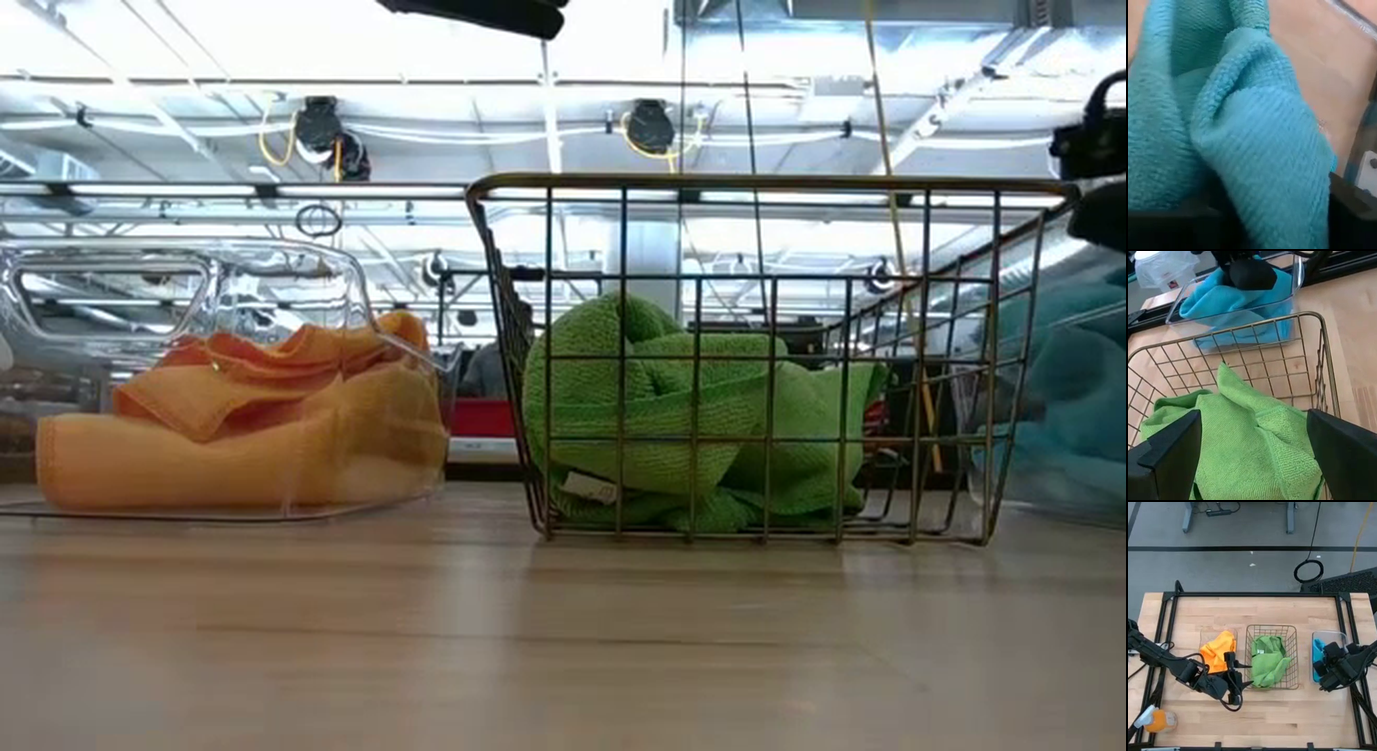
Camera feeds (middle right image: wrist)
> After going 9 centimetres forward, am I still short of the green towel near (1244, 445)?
Yes
